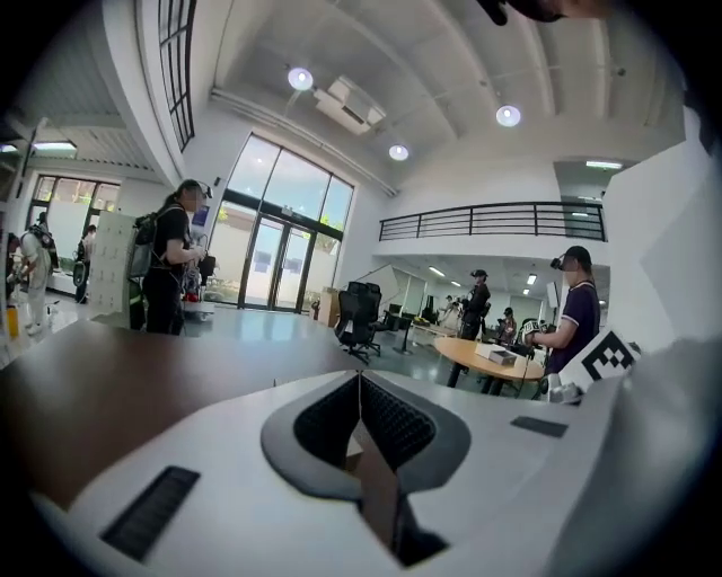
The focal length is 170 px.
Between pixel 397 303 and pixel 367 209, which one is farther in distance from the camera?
pixel 397 303

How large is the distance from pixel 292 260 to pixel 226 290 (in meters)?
1.87

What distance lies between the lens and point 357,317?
7.235 feet

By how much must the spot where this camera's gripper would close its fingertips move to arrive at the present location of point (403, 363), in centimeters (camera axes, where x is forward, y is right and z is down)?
(263.8, 73.3, 125.3)

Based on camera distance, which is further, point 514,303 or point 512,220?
point 514,303

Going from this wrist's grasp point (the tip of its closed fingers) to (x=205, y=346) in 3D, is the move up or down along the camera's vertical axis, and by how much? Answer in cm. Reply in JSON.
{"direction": "down", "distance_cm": 16.9}

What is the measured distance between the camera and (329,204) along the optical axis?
4.96m

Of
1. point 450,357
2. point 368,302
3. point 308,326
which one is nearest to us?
point 450,357

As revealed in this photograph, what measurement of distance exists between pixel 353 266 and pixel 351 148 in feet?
12.74

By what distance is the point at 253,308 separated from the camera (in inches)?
155.00

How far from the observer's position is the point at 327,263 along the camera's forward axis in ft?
17.15

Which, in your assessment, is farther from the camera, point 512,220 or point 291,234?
point 291,234

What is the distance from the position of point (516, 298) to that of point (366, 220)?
7261mm

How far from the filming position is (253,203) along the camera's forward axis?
349.8 cm

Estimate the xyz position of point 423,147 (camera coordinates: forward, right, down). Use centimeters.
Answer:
(453.4, 211.2, -471.7)

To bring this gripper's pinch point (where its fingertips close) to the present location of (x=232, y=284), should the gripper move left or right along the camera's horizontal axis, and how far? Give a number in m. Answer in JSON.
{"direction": "left", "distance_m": 3.065}

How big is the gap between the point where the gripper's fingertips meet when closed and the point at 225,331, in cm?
299.5

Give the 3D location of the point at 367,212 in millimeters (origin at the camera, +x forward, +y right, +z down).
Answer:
(5620, 239, -2629)

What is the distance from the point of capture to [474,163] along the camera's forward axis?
142.20 inches

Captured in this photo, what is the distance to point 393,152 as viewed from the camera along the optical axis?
13.073ft

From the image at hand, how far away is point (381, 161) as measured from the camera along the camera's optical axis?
5403 mm

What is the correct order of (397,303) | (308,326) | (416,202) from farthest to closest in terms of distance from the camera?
(397,303) > (416,202) > (308,326)

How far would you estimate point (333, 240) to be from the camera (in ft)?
17.17

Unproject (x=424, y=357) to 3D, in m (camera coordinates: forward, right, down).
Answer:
(3.240, 1.325, 1.444)

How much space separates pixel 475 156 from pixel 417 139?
6.224 ft

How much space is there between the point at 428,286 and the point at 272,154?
7.68 meters

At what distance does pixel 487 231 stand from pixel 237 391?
4.79 metres
